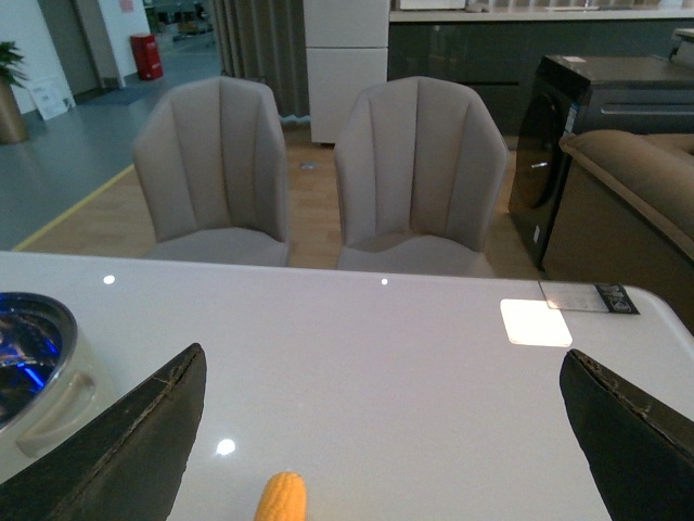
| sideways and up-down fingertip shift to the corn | left: 63 mm / down: 290 mm |
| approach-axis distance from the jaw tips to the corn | 143 mm |
